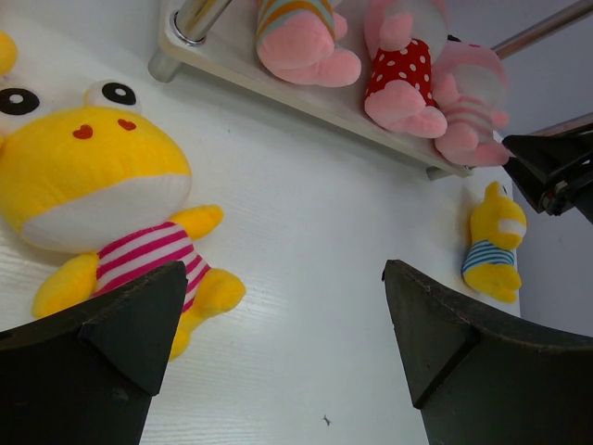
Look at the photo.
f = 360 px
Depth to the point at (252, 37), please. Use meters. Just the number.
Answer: 0.329
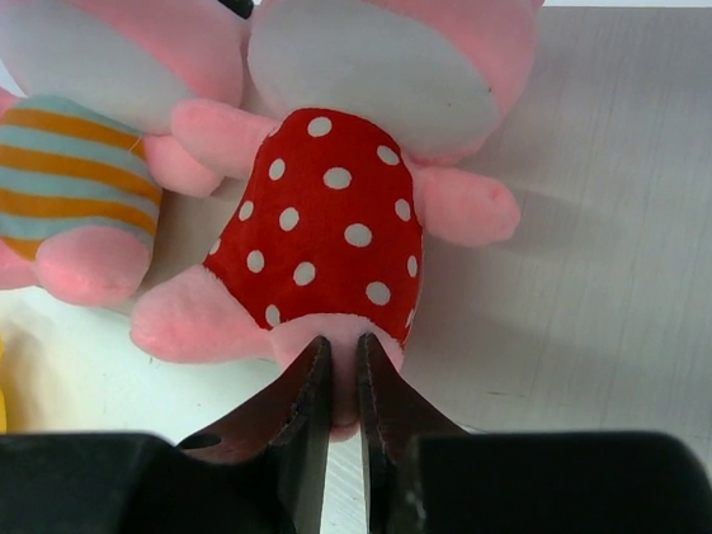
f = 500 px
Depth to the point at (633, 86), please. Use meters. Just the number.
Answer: 0.207
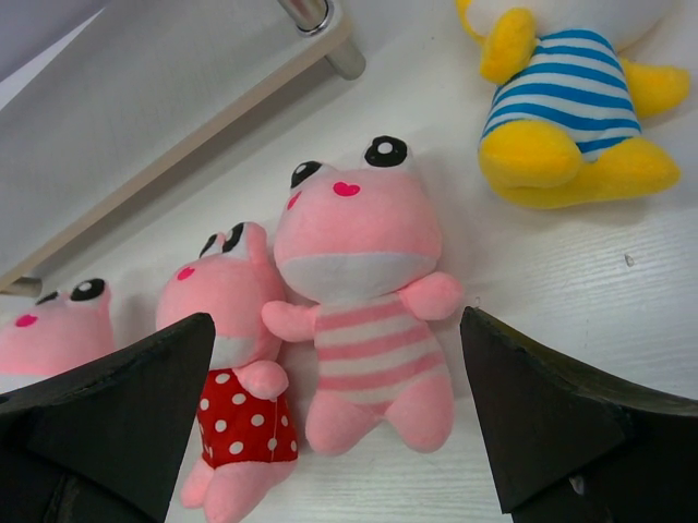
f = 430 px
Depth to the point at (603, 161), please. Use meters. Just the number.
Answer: 0.221
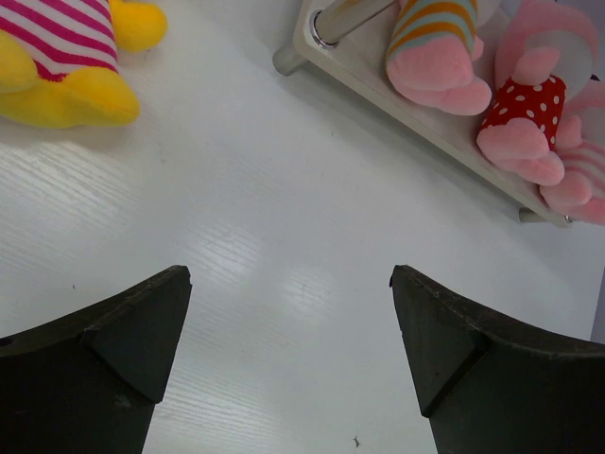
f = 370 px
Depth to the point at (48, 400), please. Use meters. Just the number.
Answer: 0.068
